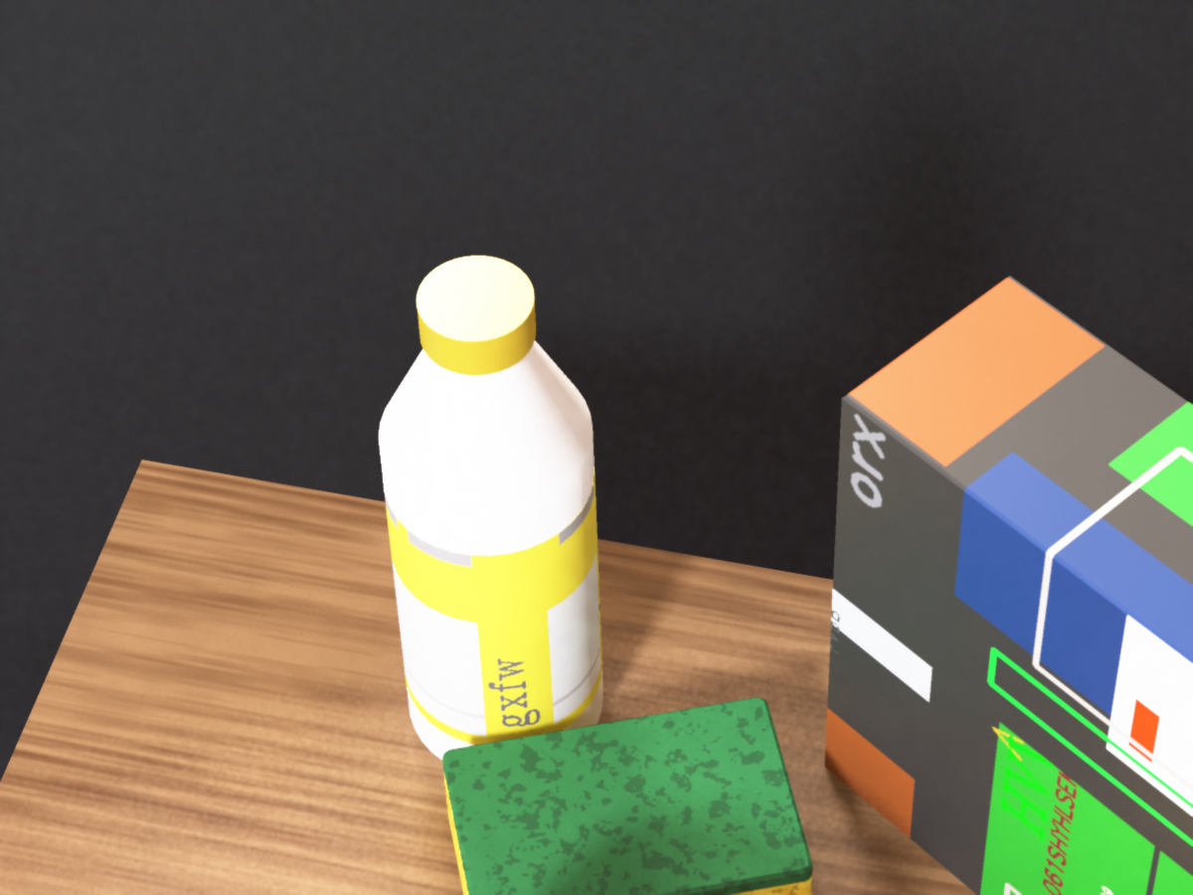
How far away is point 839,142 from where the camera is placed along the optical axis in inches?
49.48

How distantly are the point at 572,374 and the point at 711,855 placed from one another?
0.451m

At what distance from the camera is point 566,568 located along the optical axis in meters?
0.891

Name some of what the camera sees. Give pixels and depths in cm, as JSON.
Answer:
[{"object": "bottle", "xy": [491, 519], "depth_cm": 86.2}]

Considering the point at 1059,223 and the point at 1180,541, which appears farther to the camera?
the point at 1059,223

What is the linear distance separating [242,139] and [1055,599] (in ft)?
1.563

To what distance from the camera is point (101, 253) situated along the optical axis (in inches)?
47.70

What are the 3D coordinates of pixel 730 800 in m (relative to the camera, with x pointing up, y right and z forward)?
(-0.097, 0.037, 0.906)

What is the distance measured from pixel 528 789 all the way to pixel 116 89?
1.186ft

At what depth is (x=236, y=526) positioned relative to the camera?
1.014 metres

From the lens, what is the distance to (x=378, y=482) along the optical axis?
134.2 cm

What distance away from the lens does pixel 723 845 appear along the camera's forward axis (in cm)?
89.6

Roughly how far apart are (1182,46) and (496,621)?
488 millimetres

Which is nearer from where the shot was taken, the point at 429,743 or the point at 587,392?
the point at 429,743

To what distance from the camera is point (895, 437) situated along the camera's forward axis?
81.8 centimetres

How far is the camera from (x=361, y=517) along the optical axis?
1.015 m

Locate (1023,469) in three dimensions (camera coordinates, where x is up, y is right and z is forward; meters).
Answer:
(-0.005, 0.105, 0.810)

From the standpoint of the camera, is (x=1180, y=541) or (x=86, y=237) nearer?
(x=1180, y=541)
